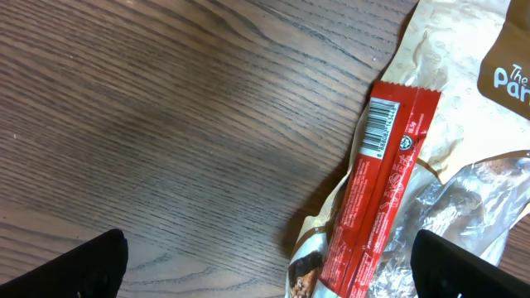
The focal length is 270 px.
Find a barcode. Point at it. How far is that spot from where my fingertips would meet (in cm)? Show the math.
Where the fingertips would meet: pixel (263, 244), depth ≈ 9.5 cm
Barcode: pixel (383, 108), depth ≈ 14.9 cm
Ahead = object depth − fingertip depth = 14.9 − 9.5 = 5.4 cm
Right of the fingertips ≈ 6.6 cm
Down from the fingertips ≈ -5.7 cm
Total distance = √(ahead² + right² + down²) = √(5.4² + 6.6² + (-5.7)²) = 10.3 cm
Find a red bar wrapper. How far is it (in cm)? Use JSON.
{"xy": [402, 108], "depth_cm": 14.5}
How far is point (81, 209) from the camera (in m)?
0.168
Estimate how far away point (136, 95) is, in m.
0.152
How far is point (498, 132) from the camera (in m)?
0.142
